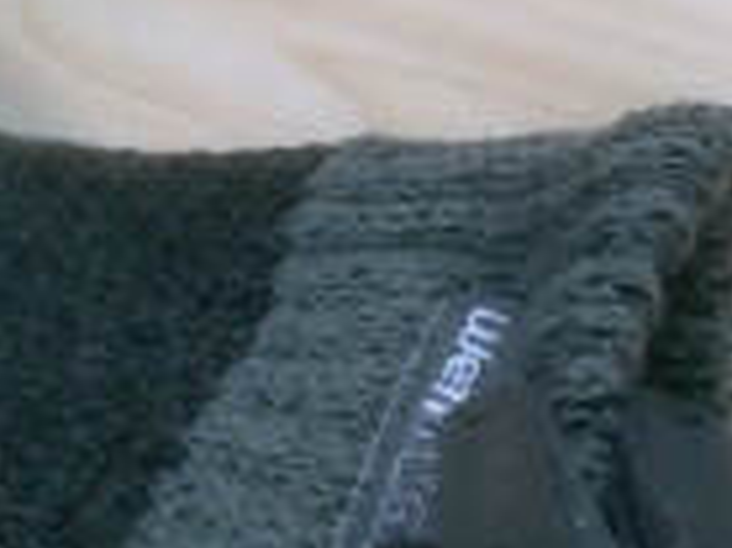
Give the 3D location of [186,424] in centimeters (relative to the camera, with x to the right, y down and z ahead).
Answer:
(-2.2, 1.9, 14.7)

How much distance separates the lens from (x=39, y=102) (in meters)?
0.234

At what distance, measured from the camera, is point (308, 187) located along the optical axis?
165 mm

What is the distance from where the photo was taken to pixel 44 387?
16.3 cm

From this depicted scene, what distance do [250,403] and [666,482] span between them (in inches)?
2.75

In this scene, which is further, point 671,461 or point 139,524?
point 139,524

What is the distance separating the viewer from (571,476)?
93 mm

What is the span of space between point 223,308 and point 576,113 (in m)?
0.079

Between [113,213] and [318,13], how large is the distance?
2.86 inches

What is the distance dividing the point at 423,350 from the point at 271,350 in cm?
2.4

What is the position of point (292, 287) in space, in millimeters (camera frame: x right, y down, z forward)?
(-9, 2, 155)

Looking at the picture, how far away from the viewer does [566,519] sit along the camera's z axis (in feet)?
0.295

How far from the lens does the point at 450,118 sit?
209 millimetres

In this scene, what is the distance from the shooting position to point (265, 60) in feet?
0.742

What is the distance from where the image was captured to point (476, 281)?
137 millimetres

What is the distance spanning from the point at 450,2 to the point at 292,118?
0.038 metres

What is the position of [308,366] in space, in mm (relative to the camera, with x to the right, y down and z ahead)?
(-7, 12, 143)

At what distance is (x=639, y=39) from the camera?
20.9 centimetres

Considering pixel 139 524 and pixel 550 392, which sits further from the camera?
pixel 139 524

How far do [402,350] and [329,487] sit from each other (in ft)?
0.062
